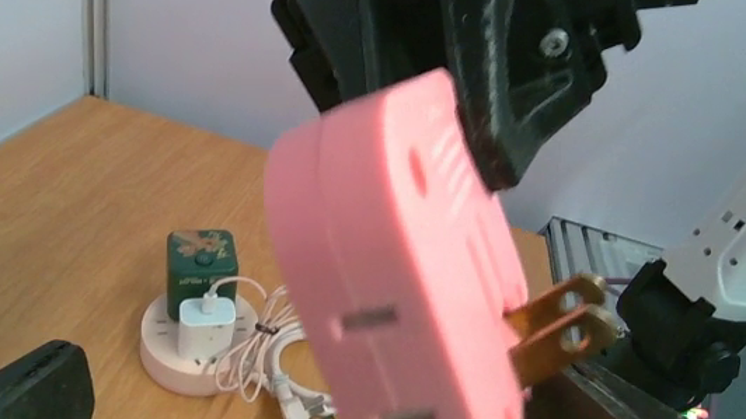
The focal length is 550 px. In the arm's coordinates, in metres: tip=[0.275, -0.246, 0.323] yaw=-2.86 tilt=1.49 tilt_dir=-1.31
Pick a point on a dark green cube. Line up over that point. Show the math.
Dark green cube: pixel (201, 254)
Where the gripper would land: (307, 373)
Offset right in the image ~ -0.056 m
Offset up in the image ~ 0.293 m
Image right, in the arm's axes = (cos(yaw), sin(yaw)) = (cos(-2.86), sin(-2.86)) = (-0.961, -0.278)
Image up, in the arm's axes = (-sin(yaw), cos(yaw)) = (0.278, -0.961)
Move = offset right * image right + offset up * image up = -0.056 * (-0.961, -0.278) + 0.293 * (0.278, -0.961) = (0.135, -0.266) m
Target = tip + move = (0.275, -0.246) + (0.135, -0.266) = (0.410, -0.512) m
Distance to move = sqrt(0.135**2 + (-0.266)**2) = 0.298 m
Lined up to begin with (within 0.02 m)? 0.298 >= 0.02, so no
